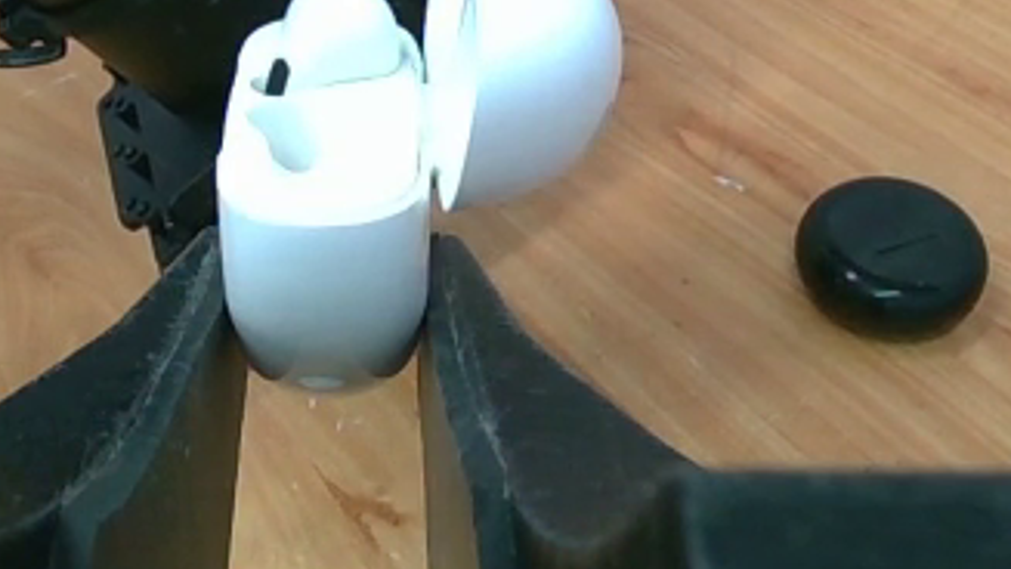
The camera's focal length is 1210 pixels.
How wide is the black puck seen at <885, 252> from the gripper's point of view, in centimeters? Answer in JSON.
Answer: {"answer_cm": 4.8}
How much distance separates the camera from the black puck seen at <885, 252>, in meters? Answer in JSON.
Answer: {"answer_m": 0.319}
